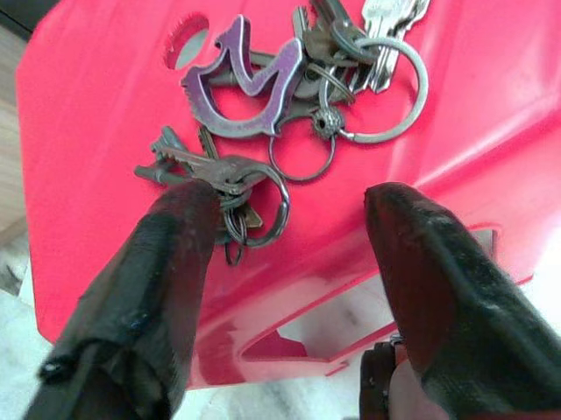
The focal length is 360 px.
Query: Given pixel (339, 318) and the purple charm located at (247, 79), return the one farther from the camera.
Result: I think pixel (339, 318).
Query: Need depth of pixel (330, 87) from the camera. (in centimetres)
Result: 11.4 centimetres.
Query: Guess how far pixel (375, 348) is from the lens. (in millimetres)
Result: 259 millimetres, roughly.
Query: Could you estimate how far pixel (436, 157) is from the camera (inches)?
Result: Somewhere near 4.1 inches.
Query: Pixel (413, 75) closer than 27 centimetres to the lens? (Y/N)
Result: Y.
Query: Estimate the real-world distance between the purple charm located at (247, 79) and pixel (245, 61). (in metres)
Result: Straight line: 0.008 metres.
